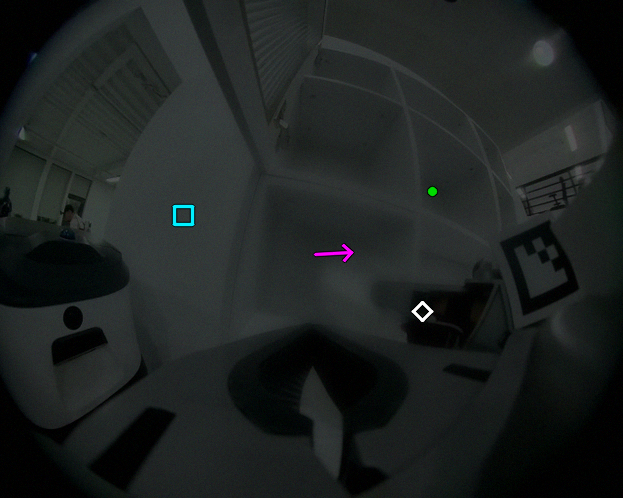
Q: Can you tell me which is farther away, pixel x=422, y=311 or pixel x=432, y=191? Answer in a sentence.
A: Pixel x=432, y=191 is the farther one.
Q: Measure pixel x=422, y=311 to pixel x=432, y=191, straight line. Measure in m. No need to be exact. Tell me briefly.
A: 0.69 metres
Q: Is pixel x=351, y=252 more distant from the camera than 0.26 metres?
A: yes
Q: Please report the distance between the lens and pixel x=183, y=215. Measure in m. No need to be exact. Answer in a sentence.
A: I'd say 0.46 metres.
